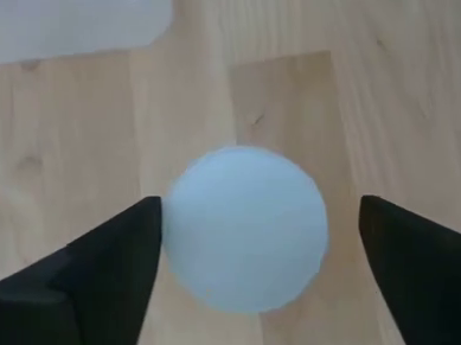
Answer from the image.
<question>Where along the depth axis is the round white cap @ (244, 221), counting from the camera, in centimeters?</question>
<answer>10.1</answer>
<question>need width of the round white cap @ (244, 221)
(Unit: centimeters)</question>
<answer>4.3</answer>
